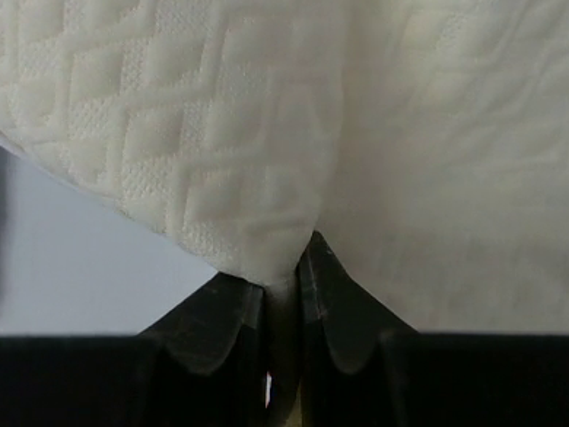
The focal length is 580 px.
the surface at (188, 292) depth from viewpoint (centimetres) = 34.3
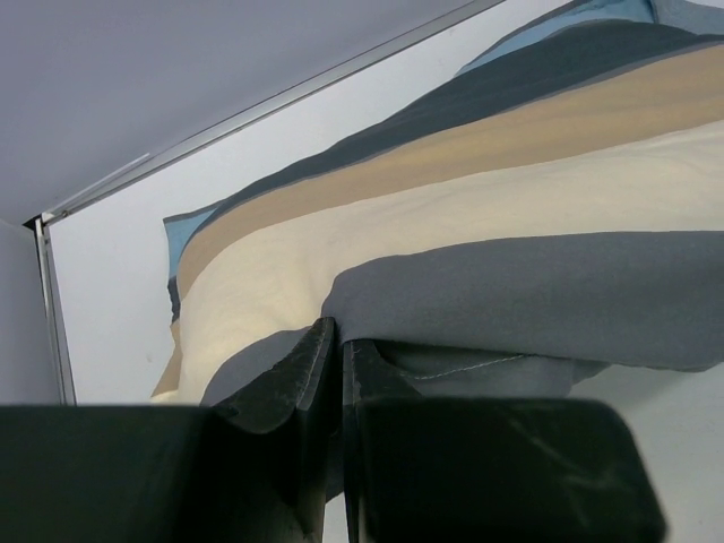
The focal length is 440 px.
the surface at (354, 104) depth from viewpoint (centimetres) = 57.3
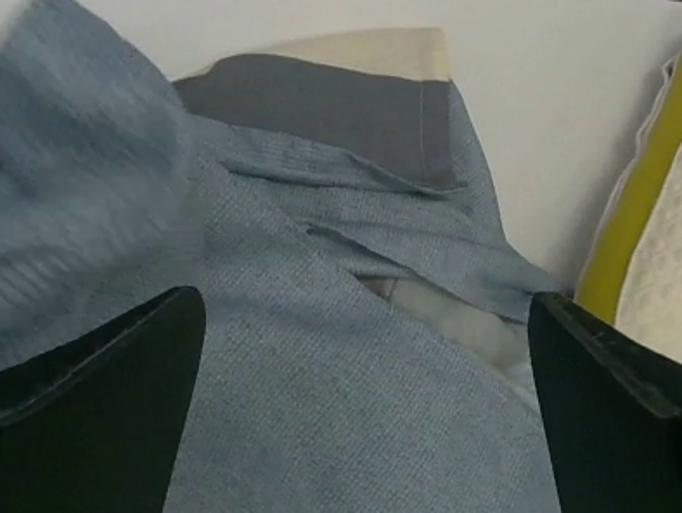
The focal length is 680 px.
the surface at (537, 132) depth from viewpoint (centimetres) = 49.0
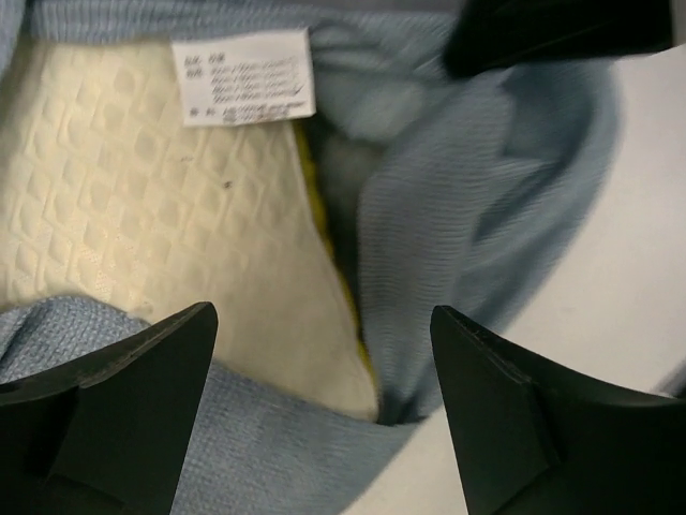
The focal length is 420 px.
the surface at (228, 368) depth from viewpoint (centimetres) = 17.3
